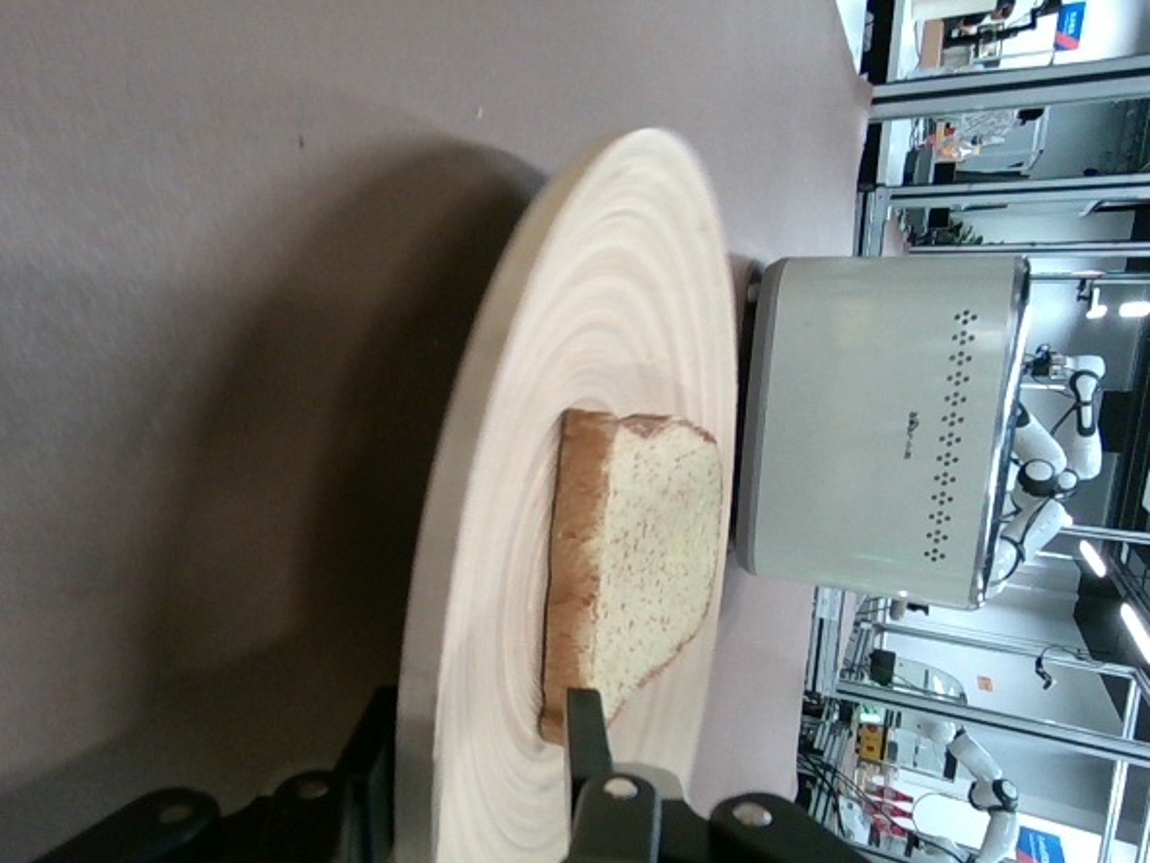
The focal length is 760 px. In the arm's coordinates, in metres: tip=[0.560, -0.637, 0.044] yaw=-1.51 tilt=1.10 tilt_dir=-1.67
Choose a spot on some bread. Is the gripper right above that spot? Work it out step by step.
Bread: at (638, 486)
Where the gripper would land: (326, 711)
Error right in the picture: about 0.112 m
Error up in the picture: about 0.034 m
Picture right, in the arm's axes = (cos(yaw), sin(yaw)) = (cos(-1.51), sin(-1.51)) = (0.061, -0.998)
Picture up, in the arm's axes = (-sin(yaw), cos(yaw)) = (0.998, 0.061)
Move = error right * picture right + error up * picture up = 0.112 * (0.061, -0.998) + 0.034 * (0.998, 0.061) = (0.041, -0.110) m
New position = tip + move = (0.560, -0.637) + (0.041, -0.110) = (0.601, -0.747) m
Distance to move = sqrt(0.041^2 + (-0.110)^2) = 0.117 m
Lined up (within 0.02 m)? 0.117 >= 0.02, so no
